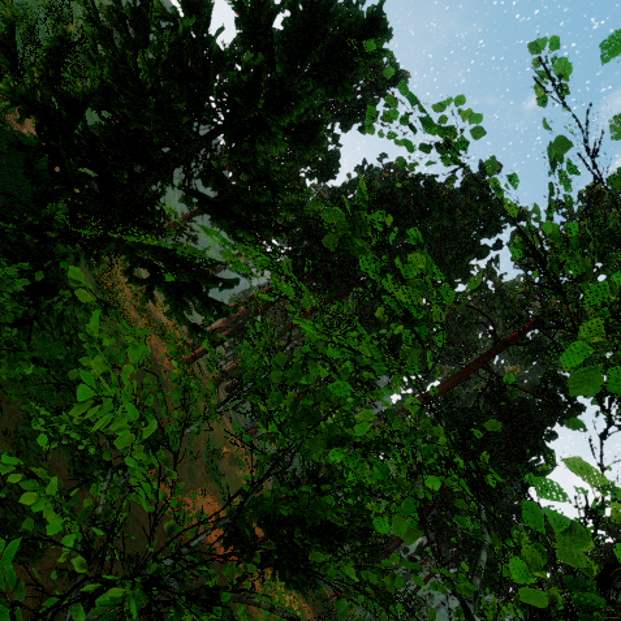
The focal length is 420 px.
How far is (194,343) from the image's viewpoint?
10.7m

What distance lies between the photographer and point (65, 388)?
14.4m

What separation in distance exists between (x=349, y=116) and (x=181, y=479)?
33.6 metres

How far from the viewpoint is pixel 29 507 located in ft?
33.1

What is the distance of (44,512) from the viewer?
12.7 feet

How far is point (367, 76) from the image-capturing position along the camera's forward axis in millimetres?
40336

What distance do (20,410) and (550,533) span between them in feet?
189

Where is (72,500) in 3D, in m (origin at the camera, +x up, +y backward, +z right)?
(-5.23, -10.97, -6.52)

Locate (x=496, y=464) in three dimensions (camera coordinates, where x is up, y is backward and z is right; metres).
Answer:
(-12.86, -33.44, 15.45)

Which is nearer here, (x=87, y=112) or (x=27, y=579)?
(x=27, y=579)

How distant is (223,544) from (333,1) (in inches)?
615

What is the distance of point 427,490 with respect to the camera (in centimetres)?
497

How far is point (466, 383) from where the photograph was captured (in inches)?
3041

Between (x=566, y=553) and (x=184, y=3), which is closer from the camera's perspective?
(x=566, y=553)

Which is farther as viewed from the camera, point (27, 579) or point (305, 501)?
point (27, 579)

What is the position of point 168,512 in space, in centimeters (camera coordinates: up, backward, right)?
(-326, -642, -228)

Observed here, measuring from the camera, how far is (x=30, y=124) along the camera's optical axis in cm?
2596

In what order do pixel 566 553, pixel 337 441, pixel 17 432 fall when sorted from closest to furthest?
pixel 566 553
pixel 337 441
pixel 17 432

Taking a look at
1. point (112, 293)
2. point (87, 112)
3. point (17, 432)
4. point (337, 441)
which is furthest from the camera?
point (87, 112)

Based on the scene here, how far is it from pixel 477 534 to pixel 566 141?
596cm

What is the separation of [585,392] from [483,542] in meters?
3.90

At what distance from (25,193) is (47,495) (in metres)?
12.9

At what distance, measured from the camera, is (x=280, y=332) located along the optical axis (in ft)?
132
